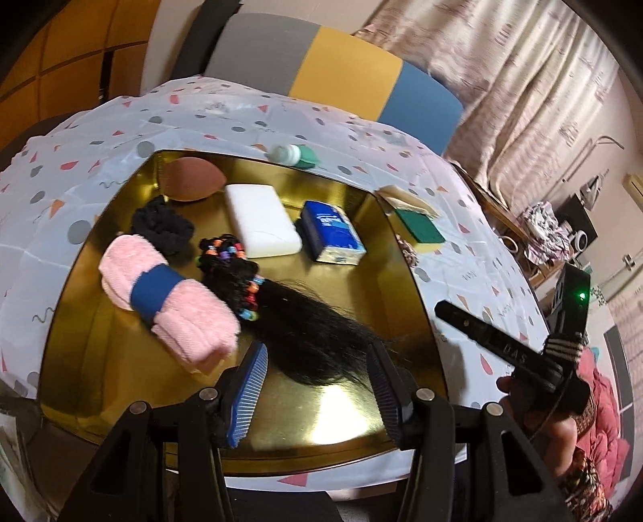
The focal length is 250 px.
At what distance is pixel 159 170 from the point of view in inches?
8.52

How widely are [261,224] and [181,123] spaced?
341 mm

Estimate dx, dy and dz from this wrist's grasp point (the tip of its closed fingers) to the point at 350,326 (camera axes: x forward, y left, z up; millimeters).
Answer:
(47, -25, 1)

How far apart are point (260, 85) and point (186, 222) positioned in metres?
0.896

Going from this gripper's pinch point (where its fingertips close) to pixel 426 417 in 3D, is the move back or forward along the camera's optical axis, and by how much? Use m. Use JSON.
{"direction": "back", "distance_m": 0.066}

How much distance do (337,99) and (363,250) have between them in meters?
0.877

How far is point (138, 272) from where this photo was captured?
0.139 meters

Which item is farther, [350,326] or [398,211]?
[398,211]

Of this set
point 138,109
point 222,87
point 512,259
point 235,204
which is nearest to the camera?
point 235,204

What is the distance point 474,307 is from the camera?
14.06 inches

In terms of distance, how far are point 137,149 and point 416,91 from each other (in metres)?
1.063

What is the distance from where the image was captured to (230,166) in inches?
9.61

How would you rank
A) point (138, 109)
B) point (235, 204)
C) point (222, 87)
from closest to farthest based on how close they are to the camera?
point (235, 204) < point (138, 109) < point (222, 87)

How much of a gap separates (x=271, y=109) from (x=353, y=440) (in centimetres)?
66.5

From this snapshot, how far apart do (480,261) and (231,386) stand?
574 millimetres

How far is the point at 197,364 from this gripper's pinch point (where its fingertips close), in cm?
7.4

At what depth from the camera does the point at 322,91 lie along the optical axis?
76.8 cm

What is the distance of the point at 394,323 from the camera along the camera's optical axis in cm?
23.3

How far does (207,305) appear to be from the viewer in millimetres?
146

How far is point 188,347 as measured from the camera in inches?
5.16

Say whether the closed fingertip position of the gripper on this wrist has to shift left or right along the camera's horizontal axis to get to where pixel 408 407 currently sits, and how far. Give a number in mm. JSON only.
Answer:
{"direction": "right", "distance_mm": 31}

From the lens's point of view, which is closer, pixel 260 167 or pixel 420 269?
pixel 260 167

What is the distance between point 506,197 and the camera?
1.141 meters

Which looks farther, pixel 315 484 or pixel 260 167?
pixel 260 167

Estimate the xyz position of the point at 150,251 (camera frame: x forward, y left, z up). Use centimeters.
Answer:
(15.4, 12.3, 2.1)

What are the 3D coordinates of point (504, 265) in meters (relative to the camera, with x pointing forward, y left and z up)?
(0.560, -0.545, 0.043)

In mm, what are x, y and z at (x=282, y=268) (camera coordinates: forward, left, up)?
(234, 32, 11)
